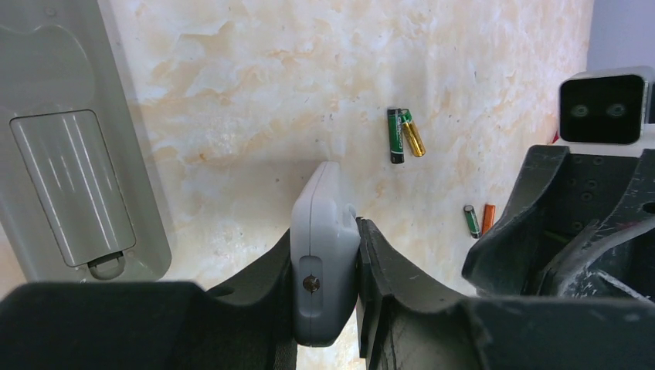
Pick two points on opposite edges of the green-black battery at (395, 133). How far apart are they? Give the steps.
Real span ≈ 4.2 cm
Endpoints: (394, 108), (397, 163)
Span in the image = sqrt((397 - 394)^2 + (163 - 108)^2) = 55 px
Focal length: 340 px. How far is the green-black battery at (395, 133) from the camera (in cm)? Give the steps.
Depth = focal length * real span / span in the image = 340 * 4.2 / 55 = 26.0 cm
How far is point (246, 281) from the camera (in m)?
0.082
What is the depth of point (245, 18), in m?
0.176
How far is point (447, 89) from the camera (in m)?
0.305
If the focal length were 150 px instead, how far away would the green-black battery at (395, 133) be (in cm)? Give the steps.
Depth = focal length * real span / span in the image = 150 * 4.2 / 55 = 11.5 cm
